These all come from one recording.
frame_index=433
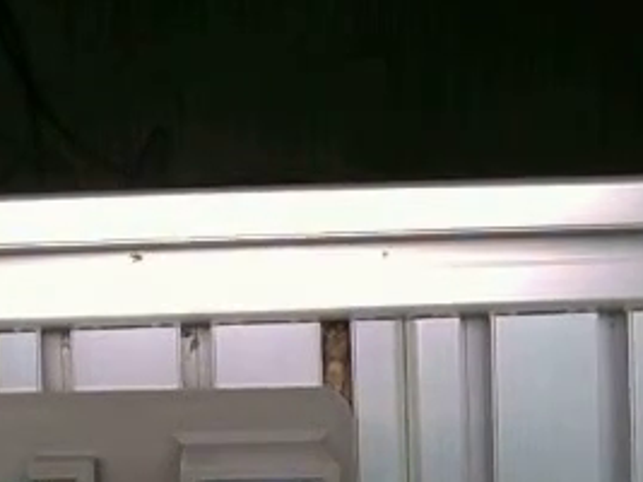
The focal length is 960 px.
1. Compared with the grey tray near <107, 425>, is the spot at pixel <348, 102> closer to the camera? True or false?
False
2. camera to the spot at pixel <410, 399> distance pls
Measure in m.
About 0.276 m
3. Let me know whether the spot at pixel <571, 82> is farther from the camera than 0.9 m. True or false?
True
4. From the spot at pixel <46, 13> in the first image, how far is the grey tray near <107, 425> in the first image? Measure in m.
About 0.937 m
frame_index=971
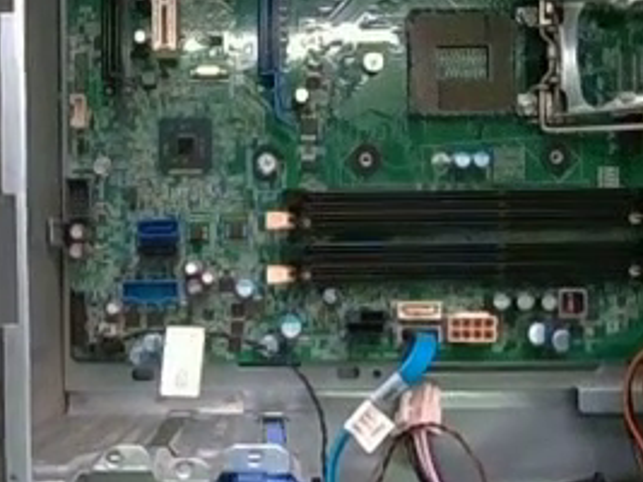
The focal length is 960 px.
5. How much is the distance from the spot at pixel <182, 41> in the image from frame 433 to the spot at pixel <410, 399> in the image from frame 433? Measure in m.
About 0.902 m
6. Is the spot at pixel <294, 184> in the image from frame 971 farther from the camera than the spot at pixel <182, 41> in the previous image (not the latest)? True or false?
False
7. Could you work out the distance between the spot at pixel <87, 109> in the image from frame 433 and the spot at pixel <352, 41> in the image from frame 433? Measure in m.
About 0.318 m
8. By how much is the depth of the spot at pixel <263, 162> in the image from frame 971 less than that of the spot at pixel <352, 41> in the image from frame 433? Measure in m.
0.759 m
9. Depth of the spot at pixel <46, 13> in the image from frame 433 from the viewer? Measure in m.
About 1.099 m
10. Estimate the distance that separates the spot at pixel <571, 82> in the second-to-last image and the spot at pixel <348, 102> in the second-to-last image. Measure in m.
About 0.267 m
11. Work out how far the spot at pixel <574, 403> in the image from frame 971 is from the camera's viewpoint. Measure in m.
About 0.396 m
